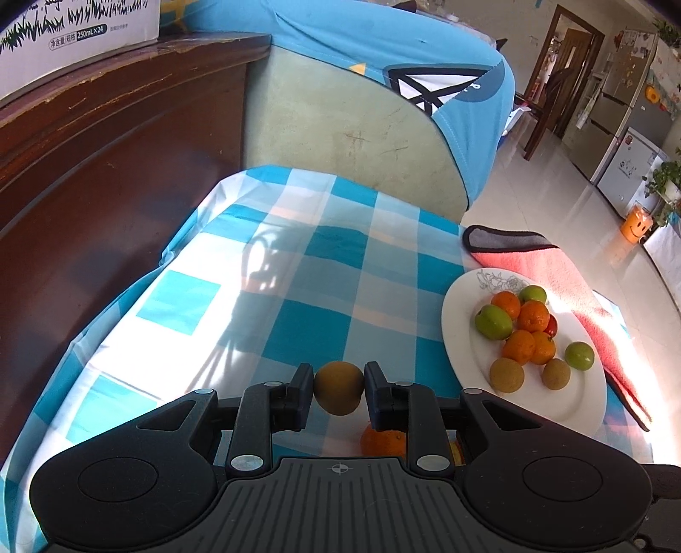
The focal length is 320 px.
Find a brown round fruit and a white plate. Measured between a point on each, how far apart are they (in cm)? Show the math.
Brown round fruit: pixel (339, 381), depth: about 14.1 cm
White plate: pixel (578, 406), depth: about 22.2 cm
Gap in the image plane: about 23.1 cm
Depth gap = 22.2 - 14.1 = 8.1 cm
Distance = sqrt(gap in the image plane^2 + depth gap^2) = sqrt(23.1^2 + 8.1^2) = 24.5 cm
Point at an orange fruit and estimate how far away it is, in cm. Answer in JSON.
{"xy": [519, 348], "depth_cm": 22.9}
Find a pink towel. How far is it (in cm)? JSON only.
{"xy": [526, 254], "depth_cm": 34.4}
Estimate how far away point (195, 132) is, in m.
0.250
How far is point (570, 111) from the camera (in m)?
2.918
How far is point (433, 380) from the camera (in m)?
0.230
